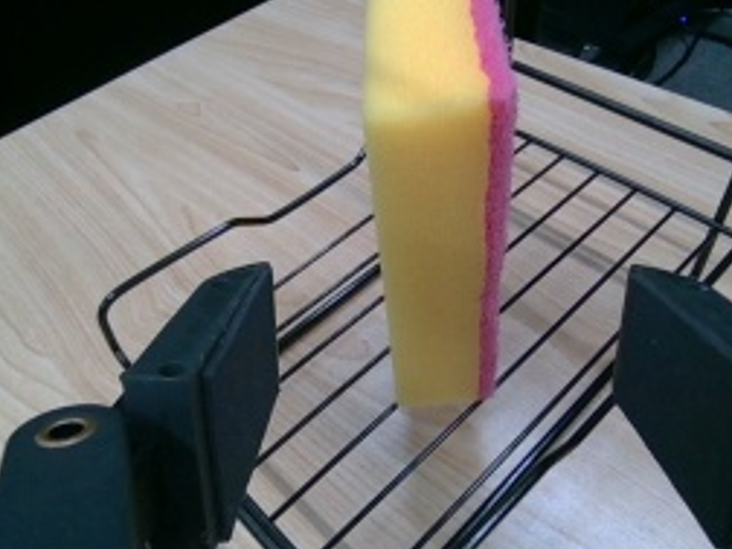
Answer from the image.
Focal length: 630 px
Question: Estimate, in the real 3D scene, the distance from the point at (114, 367) to the sponge at pixel (437, 172).
Answer: 7.7 inches

Question: how far behind the point at (454, 521), depth-wise, is the point at (149, 39)?
Answer: 20.7 inches

Question: Range to the sponge at pixel (437, 172)?
Answer: 5.0 inches

Question: depth of the point at (538, 172)
Answer: 12.2 inches

Question: Is the point at (422, 74) farther from the camera than the point at (184, 126), or is it the other way around?
Answer: the point at (184, 126)

Question: Estimate the distance between the camera and the point at (114, 367).
Answer: 10.6 inches

